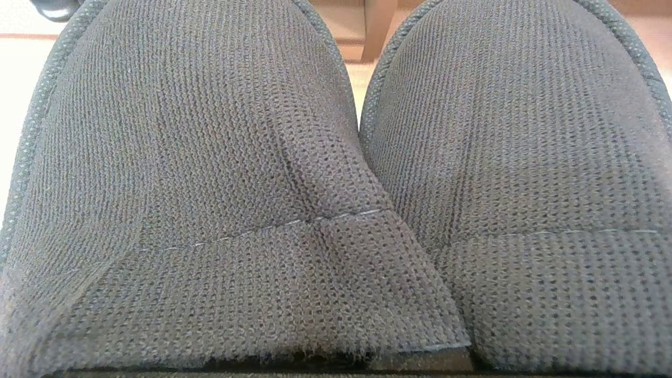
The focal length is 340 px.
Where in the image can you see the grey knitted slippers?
[210,174]

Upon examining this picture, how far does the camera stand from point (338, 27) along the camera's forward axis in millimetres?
623

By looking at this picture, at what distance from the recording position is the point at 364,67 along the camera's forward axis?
0.681 metres
